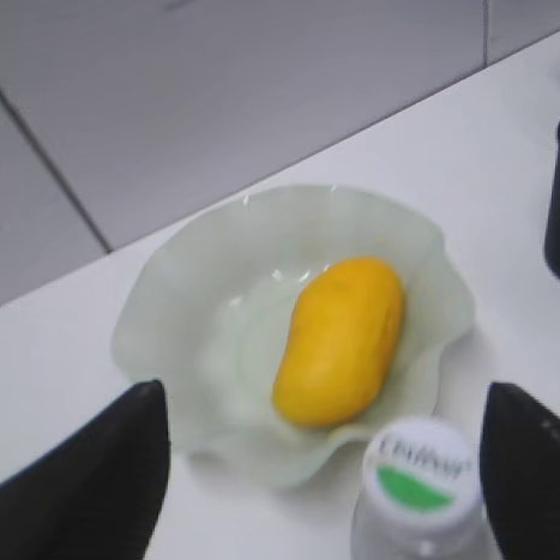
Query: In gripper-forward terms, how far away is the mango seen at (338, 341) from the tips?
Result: Around 0.184 meters to go.
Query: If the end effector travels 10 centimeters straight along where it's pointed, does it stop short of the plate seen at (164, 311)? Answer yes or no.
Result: yes
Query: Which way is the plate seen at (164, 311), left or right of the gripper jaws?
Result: Left for the plate seen at (164, 311).
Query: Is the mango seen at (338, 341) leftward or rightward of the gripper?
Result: right
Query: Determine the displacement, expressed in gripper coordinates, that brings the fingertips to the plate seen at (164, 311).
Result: The TCP reaches the plate seen at (164, 311) after a tool-frame translation of 0.096 meters to the left, 0.087 meters down and 0.243 meters forward.
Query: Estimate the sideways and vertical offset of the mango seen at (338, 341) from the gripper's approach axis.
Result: The gripper should go 0.013 meters to the right and 0.077 meters down.
